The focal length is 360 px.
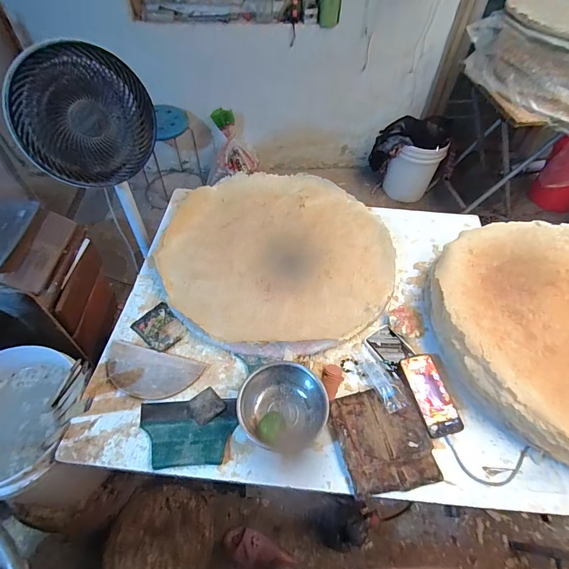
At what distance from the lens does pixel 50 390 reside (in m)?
0.821

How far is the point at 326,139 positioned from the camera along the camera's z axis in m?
2.196

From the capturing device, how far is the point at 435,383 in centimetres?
73.6

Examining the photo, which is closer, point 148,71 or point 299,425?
point 299,425

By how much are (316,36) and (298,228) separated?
134.6 centimetres

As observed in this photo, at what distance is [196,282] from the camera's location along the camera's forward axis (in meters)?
0.864

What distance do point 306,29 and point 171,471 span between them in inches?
77.89

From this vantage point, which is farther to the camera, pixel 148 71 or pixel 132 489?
pixel 148 71

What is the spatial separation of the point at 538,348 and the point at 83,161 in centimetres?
106.4

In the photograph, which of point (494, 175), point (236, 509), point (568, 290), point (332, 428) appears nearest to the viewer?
point (332, 428)

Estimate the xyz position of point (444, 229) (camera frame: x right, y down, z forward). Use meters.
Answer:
(0.478, -0.164, 1.061)

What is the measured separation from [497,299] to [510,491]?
384 millimetres

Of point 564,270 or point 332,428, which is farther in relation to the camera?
point 564,270

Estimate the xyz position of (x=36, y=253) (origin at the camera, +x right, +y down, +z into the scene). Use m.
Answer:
(-0.784, -0.097, 1.124)

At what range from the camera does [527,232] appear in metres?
0.953

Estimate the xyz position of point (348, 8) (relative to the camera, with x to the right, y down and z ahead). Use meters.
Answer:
(0.303, -1.310, 1.687)

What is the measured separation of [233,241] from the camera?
3.166 feet

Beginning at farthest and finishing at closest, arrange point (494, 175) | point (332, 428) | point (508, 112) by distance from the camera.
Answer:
point (494, 175) → point (508, 112) → point (332, 428)

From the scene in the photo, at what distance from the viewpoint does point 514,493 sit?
0.629 m

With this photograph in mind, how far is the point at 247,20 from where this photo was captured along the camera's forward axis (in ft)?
5.709

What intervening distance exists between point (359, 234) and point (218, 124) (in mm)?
1326

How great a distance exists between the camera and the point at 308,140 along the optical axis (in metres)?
2.188

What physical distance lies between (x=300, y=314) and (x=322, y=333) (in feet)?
0.228
